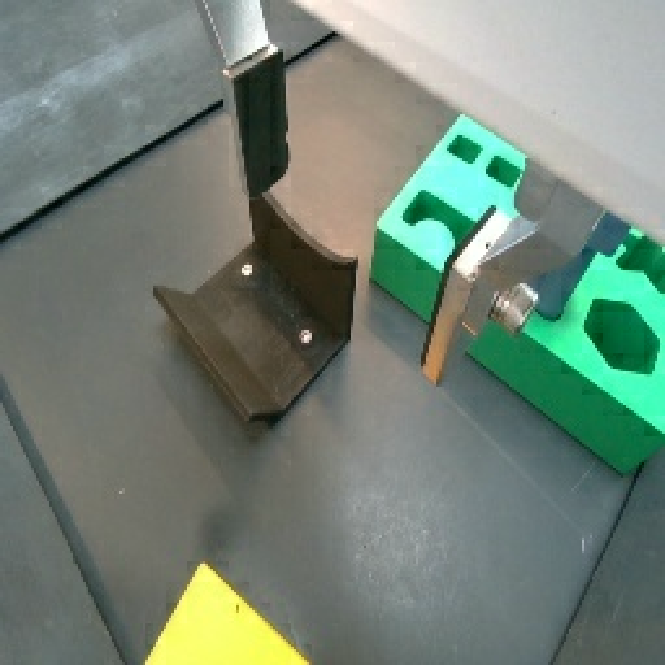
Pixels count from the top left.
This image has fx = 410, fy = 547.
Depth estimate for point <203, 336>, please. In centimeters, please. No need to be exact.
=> 31
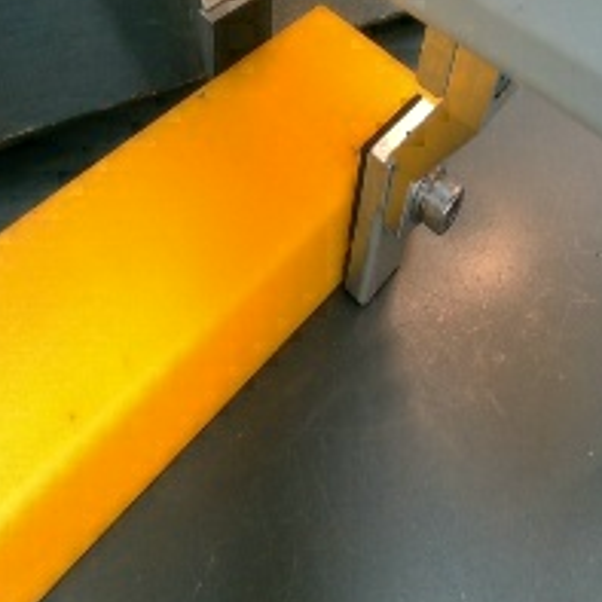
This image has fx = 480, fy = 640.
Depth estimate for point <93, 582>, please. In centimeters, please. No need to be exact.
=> 10
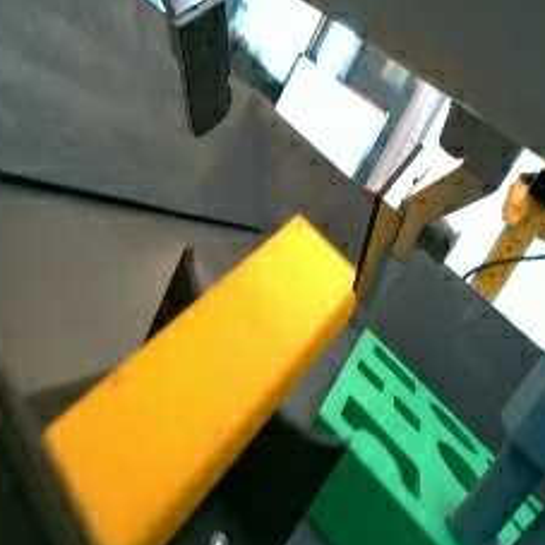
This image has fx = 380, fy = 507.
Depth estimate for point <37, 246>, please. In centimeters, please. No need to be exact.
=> 26
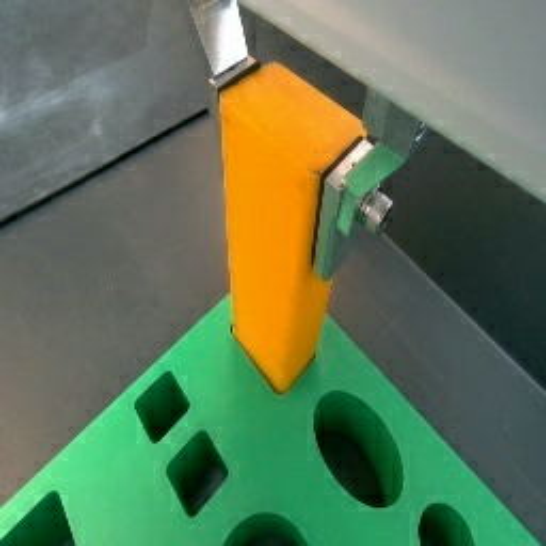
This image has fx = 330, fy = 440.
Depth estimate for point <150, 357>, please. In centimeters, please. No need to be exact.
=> 28
